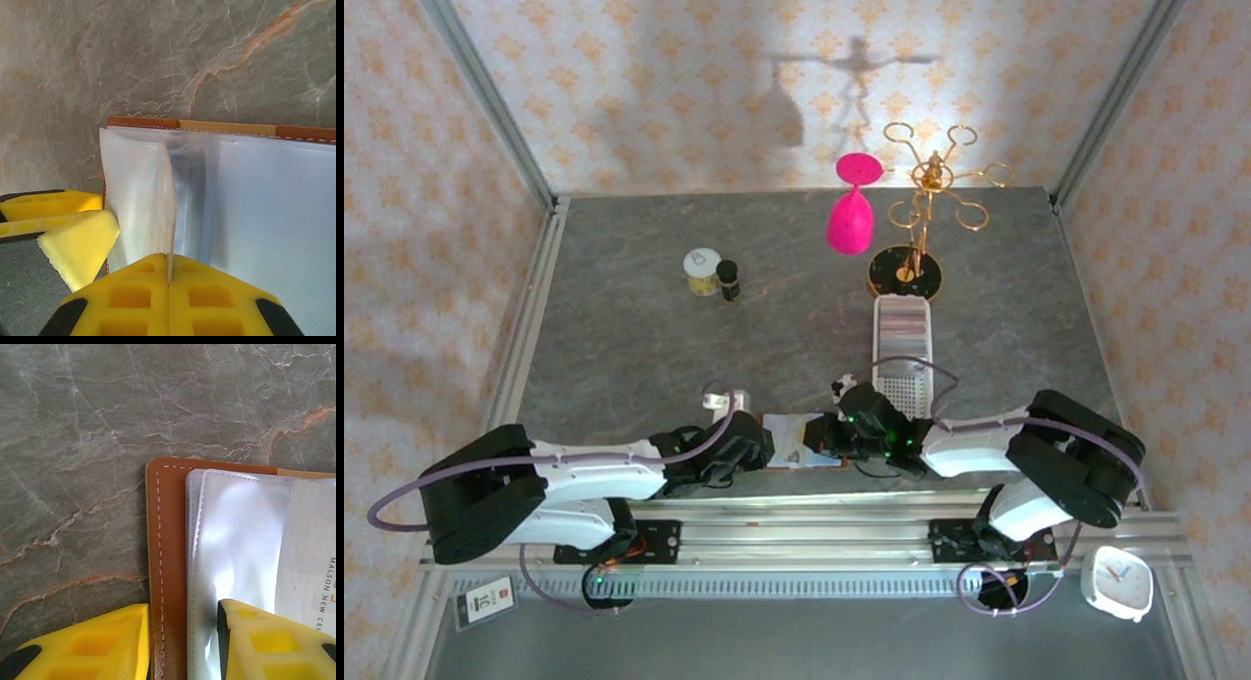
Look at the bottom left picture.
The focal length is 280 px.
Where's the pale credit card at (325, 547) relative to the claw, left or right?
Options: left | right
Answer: right
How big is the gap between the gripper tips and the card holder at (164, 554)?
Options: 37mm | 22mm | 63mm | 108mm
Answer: 22mm
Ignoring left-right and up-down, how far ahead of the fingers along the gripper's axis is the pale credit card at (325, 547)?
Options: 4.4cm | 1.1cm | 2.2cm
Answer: 2.2cm
